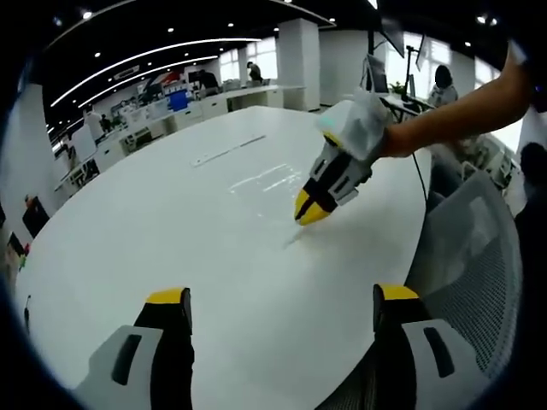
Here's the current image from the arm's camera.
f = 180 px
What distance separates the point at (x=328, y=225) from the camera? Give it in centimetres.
Depth: 30.2 cm.
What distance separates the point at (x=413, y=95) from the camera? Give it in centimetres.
Depth: 108.5 cm.
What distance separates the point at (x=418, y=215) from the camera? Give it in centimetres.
Depth: 30.0 cm.
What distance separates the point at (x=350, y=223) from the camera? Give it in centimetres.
Depth: 30.2 cm.
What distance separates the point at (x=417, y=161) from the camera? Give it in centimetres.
Depth: 48.5 cm.
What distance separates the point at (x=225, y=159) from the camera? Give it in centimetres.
Depth: 51.8 cm.
